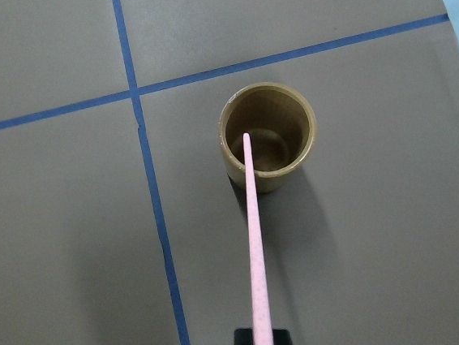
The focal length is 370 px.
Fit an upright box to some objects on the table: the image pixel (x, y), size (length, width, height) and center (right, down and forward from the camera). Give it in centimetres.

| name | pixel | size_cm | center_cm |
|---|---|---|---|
| brown cup | [280, 124] | [8.6, 8.0, 13.0] | [3.3, -2.5, 37.4] |

